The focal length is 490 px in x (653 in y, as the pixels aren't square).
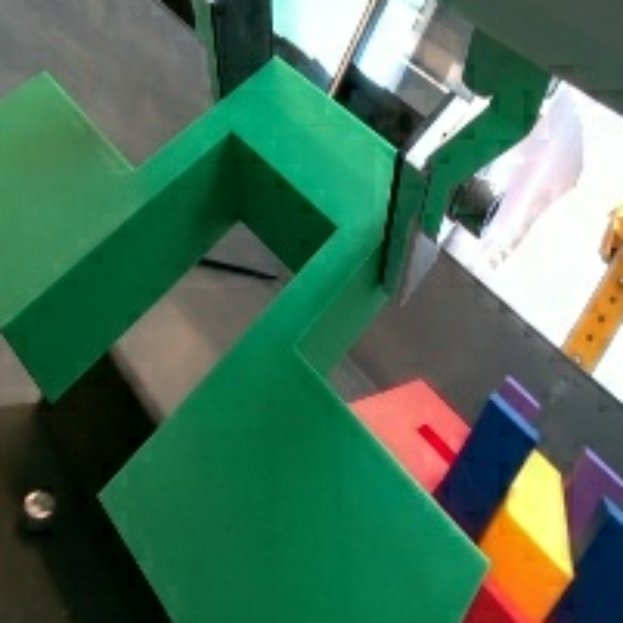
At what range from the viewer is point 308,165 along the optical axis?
0.450 ft

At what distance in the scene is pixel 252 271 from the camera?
0.589 m

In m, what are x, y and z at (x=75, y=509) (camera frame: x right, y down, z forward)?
(-0.093, 0.059, 0.189)

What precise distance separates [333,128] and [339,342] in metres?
0.049

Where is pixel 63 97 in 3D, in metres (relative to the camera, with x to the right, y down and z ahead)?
(-0.079, -0.051, 0.148)

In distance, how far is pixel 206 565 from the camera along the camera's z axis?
0.292 feet

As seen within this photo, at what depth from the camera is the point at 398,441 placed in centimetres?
32.0

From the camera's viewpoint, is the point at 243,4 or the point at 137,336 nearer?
the point at 243,4

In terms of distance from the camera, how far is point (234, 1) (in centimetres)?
13.8

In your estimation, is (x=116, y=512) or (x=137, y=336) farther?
(x=137, y=336)

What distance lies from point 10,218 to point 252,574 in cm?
9.5

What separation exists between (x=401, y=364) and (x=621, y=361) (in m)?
0.479

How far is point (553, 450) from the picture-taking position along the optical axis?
511 mm

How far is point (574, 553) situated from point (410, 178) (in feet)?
0.778

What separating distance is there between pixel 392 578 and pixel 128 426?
0.129 m

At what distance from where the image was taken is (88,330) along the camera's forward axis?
0.132 m

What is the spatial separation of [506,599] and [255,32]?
0.233m

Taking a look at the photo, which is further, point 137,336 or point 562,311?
point 562,311

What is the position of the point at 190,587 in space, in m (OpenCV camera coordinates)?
(-0.022, 0.037, 0.087)

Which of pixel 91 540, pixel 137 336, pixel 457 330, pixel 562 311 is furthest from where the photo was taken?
pixel 562 311

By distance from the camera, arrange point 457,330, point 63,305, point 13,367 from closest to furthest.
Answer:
point 63,305
point 13,367
point 457,330

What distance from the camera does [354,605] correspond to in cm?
8.8

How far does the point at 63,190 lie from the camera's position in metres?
0.130
